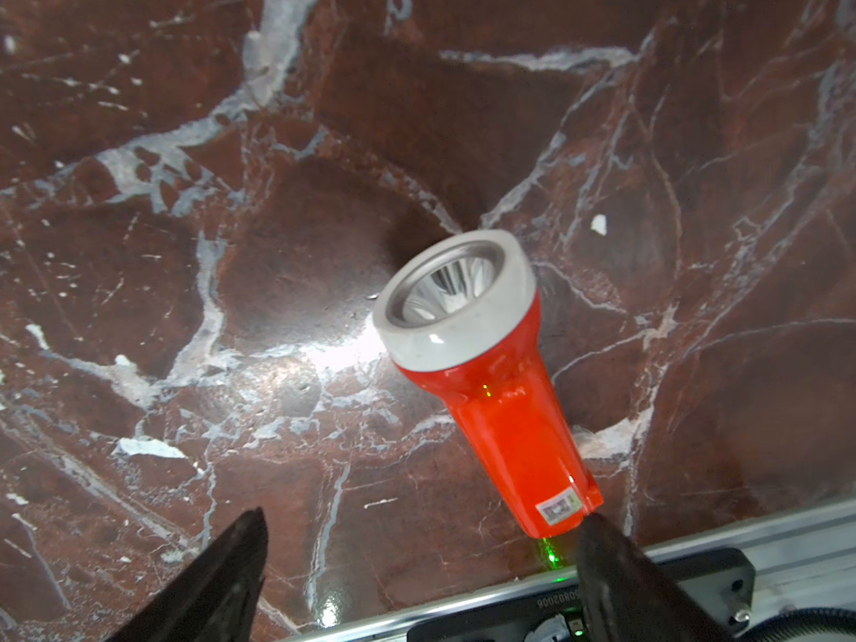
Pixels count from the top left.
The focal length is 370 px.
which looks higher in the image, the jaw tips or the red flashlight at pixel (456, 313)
the red flashlight at pixel (456, 313)
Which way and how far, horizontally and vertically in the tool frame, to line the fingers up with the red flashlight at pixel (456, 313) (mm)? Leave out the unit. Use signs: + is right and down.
[+9, -48]
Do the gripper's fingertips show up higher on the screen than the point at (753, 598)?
yes
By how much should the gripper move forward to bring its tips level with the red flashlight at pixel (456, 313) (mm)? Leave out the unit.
20
